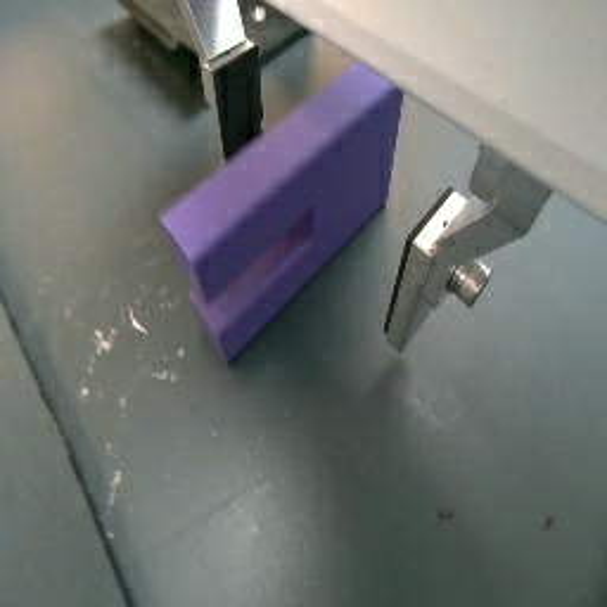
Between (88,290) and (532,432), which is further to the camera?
(88,290)

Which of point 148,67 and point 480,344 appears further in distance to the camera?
point 148,67

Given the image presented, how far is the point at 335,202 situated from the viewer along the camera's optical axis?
5.92 inches

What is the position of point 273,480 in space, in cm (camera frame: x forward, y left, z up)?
(13.3, 0.8, -4.8)

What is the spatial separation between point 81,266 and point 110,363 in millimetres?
48

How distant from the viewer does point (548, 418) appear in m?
0.136

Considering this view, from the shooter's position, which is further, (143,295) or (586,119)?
(143,295)

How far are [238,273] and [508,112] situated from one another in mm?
88

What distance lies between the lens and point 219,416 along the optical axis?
14.4cm

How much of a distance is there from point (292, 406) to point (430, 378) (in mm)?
55

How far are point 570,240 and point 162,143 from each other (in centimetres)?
21.6

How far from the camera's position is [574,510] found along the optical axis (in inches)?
4.85

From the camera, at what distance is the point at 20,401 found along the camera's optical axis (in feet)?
0.448

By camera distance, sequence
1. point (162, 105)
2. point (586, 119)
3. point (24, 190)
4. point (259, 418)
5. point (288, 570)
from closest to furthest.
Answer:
point (586, 119)
point (288, 570)
point (259, 418)
point (24, 190)
point (162, 105)

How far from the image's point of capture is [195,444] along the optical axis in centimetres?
14.0

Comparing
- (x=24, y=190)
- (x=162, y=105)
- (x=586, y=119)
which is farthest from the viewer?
(x=162, y=105)

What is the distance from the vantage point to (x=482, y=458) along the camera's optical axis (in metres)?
0.132

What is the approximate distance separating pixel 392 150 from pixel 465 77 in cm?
10.2

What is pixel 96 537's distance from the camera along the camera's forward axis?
120mm

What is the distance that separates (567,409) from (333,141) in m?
0.115

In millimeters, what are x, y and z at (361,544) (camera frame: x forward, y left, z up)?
(123, -22, -60)

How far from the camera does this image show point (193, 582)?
4.76 inches

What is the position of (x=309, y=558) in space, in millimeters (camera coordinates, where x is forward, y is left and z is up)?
(122, -4, -63)
